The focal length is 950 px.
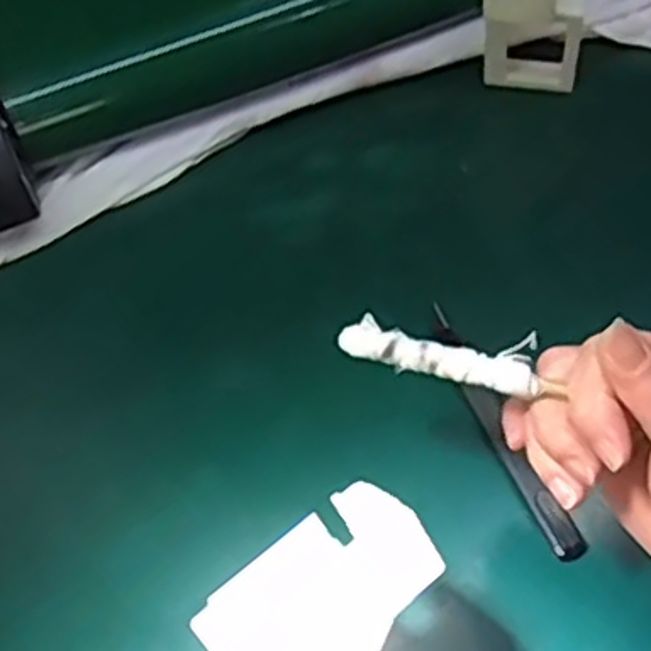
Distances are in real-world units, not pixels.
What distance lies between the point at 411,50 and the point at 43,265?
0.256 metres

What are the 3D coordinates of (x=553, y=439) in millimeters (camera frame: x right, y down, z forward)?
(85, 43, 351)

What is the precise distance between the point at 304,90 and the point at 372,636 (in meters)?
0.387

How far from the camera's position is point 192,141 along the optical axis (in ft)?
1.956

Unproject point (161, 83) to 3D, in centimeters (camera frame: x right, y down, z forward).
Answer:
(-9.6, -14.1, 58.5)

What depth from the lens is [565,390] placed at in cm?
34.8

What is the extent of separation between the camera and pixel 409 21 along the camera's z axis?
23.21 inches

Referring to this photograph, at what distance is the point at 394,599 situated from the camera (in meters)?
0.314

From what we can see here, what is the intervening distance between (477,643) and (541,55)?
0.364m

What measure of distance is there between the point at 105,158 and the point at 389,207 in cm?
17.0

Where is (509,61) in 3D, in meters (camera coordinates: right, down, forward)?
(0.114, -0.161, 0.605)

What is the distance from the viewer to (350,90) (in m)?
0.611

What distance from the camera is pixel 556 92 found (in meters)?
0.612

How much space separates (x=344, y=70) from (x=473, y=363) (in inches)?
12.03

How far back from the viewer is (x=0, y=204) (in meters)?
0.520

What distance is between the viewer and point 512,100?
623 millimetres

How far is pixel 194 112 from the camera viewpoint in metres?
0.597

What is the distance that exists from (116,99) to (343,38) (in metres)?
0.140
